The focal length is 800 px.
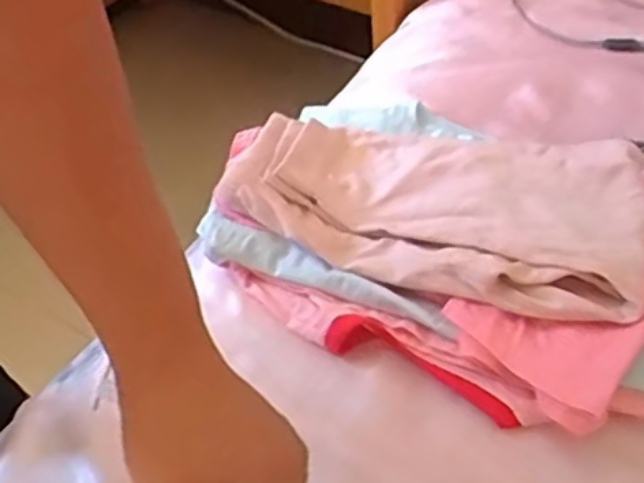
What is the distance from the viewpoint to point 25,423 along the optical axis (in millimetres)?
579

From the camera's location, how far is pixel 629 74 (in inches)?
29.66

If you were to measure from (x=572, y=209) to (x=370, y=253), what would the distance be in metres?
0.16

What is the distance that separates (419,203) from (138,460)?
1.097 ft

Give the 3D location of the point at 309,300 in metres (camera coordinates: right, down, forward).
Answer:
(-0.010, 0.045, 0.605)

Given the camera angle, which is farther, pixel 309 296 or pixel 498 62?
pixel 498 62

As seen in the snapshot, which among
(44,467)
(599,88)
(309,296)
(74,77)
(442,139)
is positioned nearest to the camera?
(74,77)

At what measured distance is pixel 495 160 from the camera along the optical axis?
25.75 inches

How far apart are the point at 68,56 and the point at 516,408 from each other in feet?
1.18

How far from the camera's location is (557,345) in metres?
0.54

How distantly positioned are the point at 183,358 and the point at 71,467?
0.21m

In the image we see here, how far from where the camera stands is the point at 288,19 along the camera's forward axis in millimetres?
1666

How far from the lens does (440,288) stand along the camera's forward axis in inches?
22.52

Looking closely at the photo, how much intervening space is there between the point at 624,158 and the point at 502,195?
0.10 m

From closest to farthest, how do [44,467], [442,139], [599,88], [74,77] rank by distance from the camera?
[74,77] → [44,467] → [442,139] → [599,88]

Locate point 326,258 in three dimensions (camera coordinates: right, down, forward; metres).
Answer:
(0.004, 0.013, 0.612)

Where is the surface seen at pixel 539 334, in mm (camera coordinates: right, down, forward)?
(149, 64, 542)

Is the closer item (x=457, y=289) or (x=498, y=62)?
(x=457, y=289)

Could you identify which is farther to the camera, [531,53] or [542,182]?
[531,53]

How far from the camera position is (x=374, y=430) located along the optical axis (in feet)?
1.77

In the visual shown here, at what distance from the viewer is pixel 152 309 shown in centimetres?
37.5

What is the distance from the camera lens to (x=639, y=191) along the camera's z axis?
59.5 cm

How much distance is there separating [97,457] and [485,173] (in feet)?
1.20
